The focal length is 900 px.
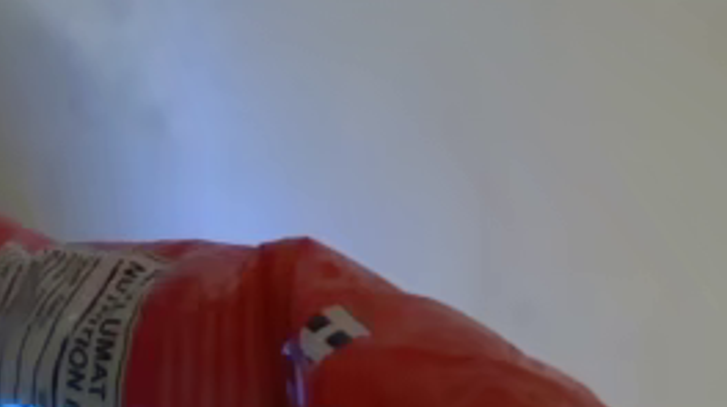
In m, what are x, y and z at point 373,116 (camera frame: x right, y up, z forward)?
(0.002, 0.017, 0.176)

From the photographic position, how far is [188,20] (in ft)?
0.58

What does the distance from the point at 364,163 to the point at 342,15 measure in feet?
0.09

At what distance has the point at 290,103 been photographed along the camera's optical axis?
17.8 centimetres

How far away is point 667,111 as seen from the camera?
0.17 metres

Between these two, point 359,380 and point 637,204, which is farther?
point 637,204

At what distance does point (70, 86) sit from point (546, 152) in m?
0.10

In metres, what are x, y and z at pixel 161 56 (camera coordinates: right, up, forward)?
(-0.039, 0.028, 0.179)

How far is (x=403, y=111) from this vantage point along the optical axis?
0.17 metres

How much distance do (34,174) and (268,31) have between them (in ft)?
0.19

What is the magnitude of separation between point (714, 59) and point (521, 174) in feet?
0.14

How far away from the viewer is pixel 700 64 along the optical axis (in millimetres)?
164

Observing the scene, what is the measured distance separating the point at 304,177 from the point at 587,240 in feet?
0.19

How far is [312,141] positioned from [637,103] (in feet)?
0.21

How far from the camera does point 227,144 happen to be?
0.596 ft

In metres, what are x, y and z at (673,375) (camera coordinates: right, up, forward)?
(0.064, -0.036, 0.179)

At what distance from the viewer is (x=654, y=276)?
0.17 meters

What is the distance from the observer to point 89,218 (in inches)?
7.48

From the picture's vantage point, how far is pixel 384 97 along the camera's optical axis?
175mm
